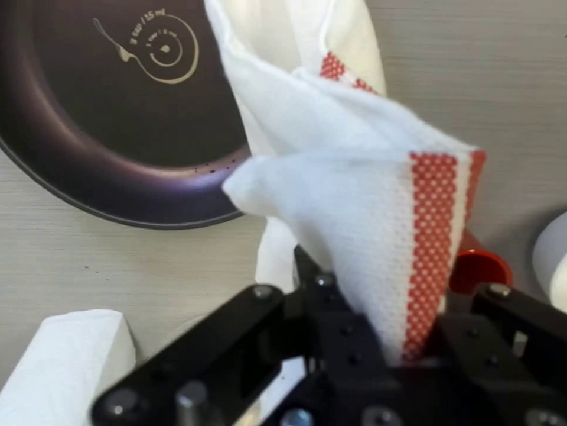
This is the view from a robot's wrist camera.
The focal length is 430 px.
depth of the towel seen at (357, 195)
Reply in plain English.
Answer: Around 110 mm.
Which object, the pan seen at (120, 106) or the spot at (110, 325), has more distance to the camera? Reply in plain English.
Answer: I'd go with the spot at (110, 325).
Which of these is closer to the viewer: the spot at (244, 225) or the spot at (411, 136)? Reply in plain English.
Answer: The nearer one is the spot at (411, 136).
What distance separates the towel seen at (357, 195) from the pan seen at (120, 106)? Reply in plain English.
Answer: roughly 360 mm
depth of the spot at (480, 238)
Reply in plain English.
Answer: Around 490 mm.
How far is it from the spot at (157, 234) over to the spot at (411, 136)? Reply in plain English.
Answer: Best guess: 397 mm.
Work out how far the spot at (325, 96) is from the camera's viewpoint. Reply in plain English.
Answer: About 129 mm.
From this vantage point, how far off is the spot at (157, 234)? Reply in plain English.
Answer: Depth: 469 mm.
